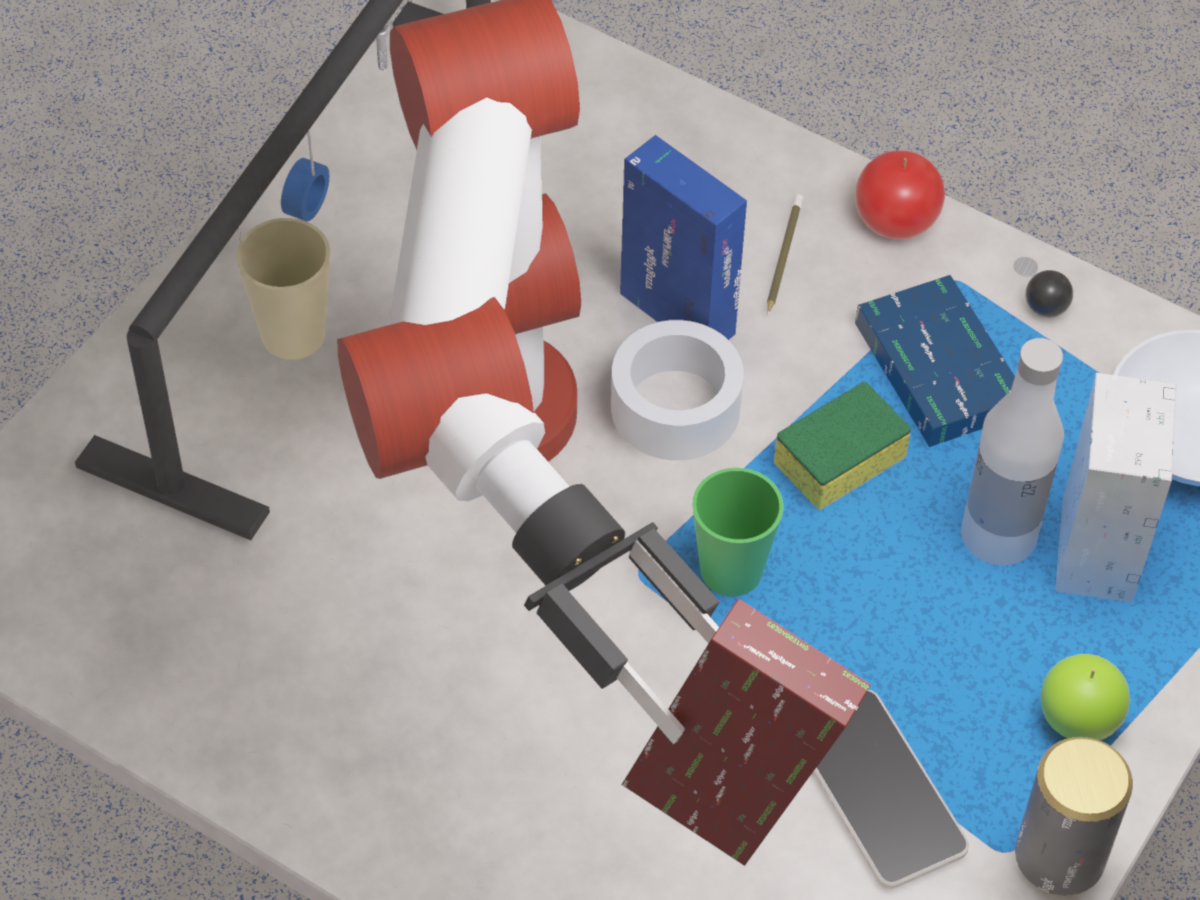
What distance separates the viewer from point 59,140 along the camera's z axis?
327.5 centimetres

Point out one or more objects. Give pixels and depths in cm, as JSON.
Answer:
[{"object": "box", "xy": [680, 239], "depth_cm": 215.3}, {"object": "bolt", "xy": [382, 49], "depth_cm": 220.9}]

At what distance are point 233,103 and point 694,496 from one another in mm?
1441

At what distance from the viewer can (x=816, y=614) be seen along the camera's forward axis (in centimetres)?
209.7

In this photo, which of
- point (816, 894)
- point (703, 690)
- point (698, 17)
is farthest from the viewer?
point (698, 17)

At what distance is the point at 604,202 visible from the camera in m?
2.338

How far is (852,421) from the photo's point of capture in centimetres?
215.6

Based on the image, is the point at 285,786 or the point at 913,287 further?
the point at 913,287

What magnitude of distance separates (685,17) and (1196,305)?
0.740 metres

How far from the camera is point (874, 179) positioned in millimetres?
2274

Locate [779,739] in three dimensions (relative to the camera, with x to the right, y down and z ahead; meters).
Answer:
(0.111, 0.179, 1.682)

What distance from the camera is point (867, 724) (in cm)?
203.2

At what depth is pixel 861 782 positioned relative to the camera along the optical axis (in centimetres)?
200.3

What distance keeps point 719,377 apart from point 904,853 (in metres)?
0.439

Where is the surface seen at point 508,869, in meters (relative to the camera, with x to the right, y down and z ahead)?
(-0.066, 0.304, 1.967)

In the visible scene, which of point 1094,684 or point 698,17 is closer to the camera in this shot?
point 1094,684

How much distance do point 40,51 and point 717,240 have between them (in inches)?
59.20

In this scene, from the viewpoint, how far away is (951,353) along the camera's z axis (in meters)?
2.213
